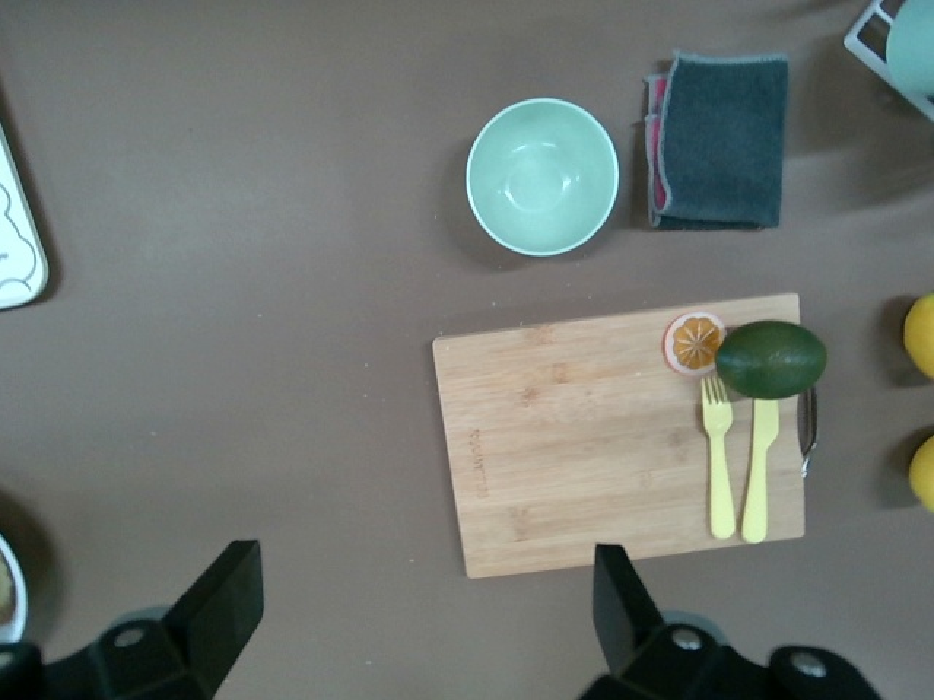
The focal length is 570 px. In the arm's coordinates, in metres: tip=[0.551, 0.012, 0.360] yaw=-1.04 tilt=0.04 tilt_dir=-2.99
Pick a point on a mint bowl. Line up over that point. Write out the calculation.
Mint bowl: pixel (540, 175)
Where the gripper would land: (460, 360)
Gap right in the image ≈ 0.073 m
Gap up in the image ≈ 0.159 m
Image right, in the arm's axes = (cos(yaw), sin(yaw)) = (cos(-1.04), sin(-1.04)) = (0.506, -0.862)
Image up, in the arm's axes = (-sin(yaw), cos(yaw)) = (0.862, 0.506)
Move = gap right × image right + gap up × image up = 0.073 × (0.506, -0.862) + 0.159 × (0.862, 0.506) = (0.174, 0.018) m
Goal = tip + move = (0.551, 0.012) + (0.174, 0.018) = (0.725, 0.030) m
Distance to move = √(0.174² + 0.018²) = 0.175 m
Lined up before moving (within 0.02 m)? 0.175 ≥ 0.02, so no
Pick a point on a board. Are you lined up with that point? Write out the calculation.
Board: pixel (584, 439)
Where the gripper would land: (460, 360)
Gap right in the image ≈ 0.113 m
Gap up in the image ≈ -0.076 m
Image right, in the arm's axes = (cos(yaw), sin(yaw)) = (cos(-1.04), sin(-1.04)) = (0.506, -0.862)
Image up, in the arm's axes = (-sin(yaw), cos(yaw)) = (0.862, 0.506)
Move = gap right × image right + gap up × image up = 0.113 × (0.506, -0.862) + (-0.076) × (0.862, 0.506) = (-0.008, -0.136) m
Goal = tip + move = (0.551, 0.012) + (-0.008, -0.136) = (0.543, -0.124) m
Distance to move = √((-0.008)² + (-0.136)²) = 0.136 m
Lined up (within 0.02 m)? 0.136 ≥ 0.02, so no
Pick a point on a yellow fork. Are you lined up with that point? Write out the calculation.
Yellow fork: pixel (718, 457)
Where the gripper would land: (460, 360)
Gap right in the image ≈ 0.236 m
Gap up in the image ≈ -0.093 m
Image right, in the arm's axes = (cos(yaw), sin(yaw)) = (cos(-1.04), sin(-1.04)) = (0.506, -0.862)
Image up, in the arm's axes = (-sin(yaw), cos(yaw)) = (0.862, 0.506)
Move = gap right × image right + gap up × image up = 0.236 × (0.506, -0.862) + (-0.093) × (0.862, 0.506) = (0.039, -0.250) m
Goal = tip + move = (0.551, 0.012) + (0.039, -0.250) = (0.590, -0.238) m
Distance to move = √(0.039² + (-0.250)²) = 0.253 m
Lined up (within 0.02 m)? 0.253 ≥ 0.02, so no
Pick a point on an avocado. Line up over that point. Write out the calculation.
Avocado: pixel (772, 360)
Where the gripper would land: (460, 360)
Gap right in the image ≈ 0.251 m
Gap up in the image ≈ 0.006 m
Image right, in the arm's axes = (cos(yaw), sin(yaw)) = (cos(-1.04), sin(-1.04)) = (0.506, -0.862)
Image up, in the arm's axes = (-sin(yaw), cos(yaw)) = (0.862, 0.506)
Move = gap right × image right + gap up × image up = 0.251 × (0.506, -0.862) + 0.006 × (0.862, 0.506) = (0.132, -0.213) m
Goal = tip + move = (0.551, 0.012) + (0.132, -0.213) = (0.683, -0.201) m
Distance to move = √(0.132² + (-0.213)²) = 0.251 m
Lined up before moving (within 0.02 m)? 0.251 ≥ 0.02, so no
